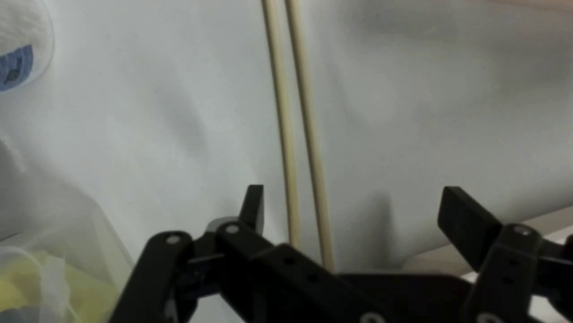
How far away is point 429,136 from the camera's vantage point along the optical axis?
0.183 metres

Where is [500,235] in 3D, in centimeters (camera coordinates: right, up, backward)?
(7.2, -2.5, -11.2)

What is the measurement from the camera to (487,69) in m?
0.173

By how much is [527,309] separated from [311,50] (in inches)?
5.46

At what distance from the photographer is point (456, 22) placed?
6.54 inches

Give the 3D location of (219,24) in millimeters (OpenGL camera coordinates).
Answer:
(-35, 70, -166)

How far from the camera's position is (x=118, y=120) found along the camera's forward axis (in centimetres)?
18.0

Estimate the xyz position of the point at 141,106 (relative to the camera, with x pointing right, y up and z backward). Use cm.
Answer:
(-8.0, 3.0, -17.8)

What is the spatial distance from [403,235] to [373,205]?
0.028 m

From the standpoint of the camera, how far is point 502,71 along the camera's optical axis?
17.3cm

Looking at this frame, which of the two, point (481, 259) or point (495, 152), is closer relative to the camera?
point (481, 259)

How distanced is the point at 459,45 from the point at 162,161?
0.562ft

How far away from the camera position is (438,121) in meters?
0.181

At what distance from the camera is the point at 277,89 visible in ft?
0.576

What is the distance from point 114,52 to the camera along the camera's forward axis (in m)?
0.170

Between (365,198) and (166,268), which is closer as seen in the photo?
(166,268)

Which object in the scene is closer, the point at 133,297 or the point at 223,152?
the point at 133,297

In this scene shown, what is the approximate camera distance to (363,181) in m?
0.191

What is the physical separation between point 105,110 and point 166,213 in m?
0.067

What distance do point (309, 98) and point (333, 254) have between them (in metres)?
0.097

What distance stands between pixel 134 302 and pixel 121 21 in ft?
0.467

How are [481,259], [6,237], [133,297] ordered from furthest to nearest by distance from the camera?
[6,237]
[481,259]
[133,297]

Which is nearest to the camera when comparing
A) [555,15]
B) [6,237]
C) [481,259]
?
[481,259]
